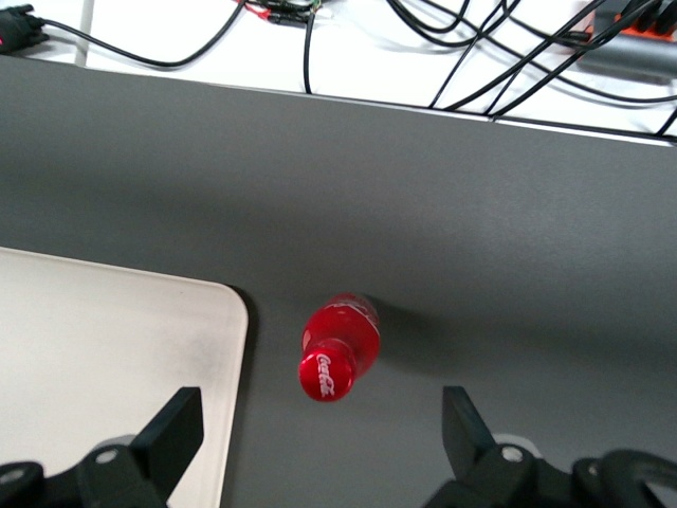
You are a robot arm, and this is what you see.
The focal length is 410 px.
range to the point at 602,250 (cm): 36.2
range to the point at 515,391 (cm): 36.4
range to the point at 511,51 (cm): 36.5
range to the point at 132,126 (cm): 38.7
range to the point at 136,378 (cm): 38.4
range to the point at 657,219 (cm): 36.0
